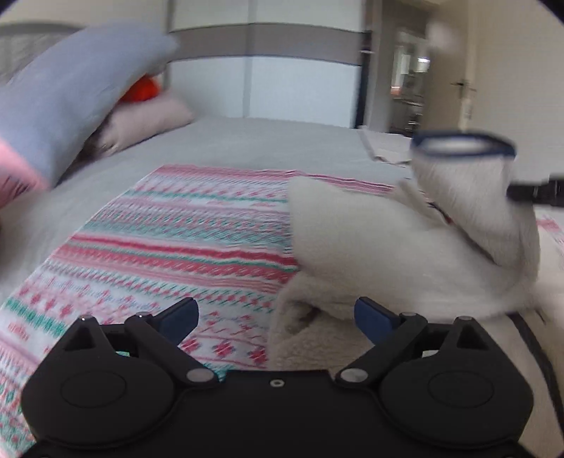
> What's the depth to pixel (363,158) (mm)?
approx. 712 mm
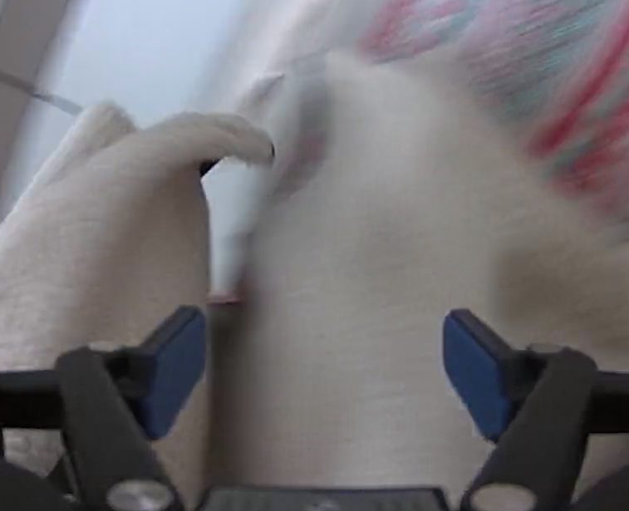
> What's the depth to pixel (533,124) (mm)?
approx. 272 mm
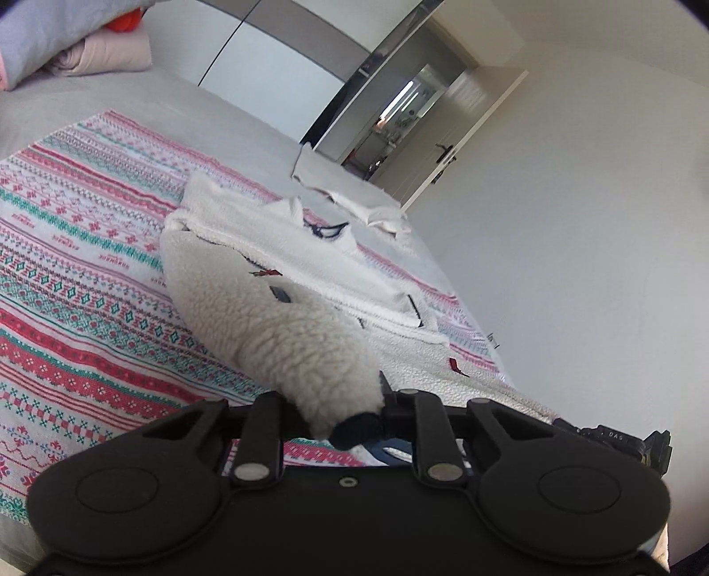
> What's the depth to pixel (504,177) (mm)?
approx. 1847 mm
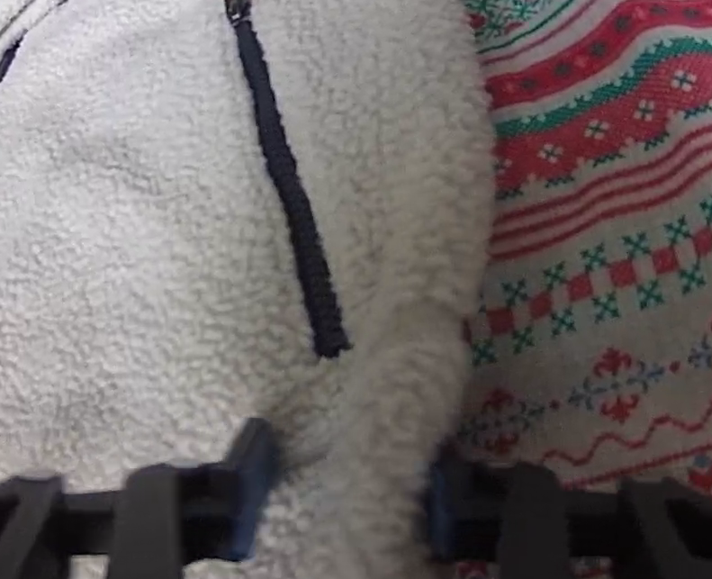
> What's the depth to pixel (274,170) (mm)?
approx. 196 mm
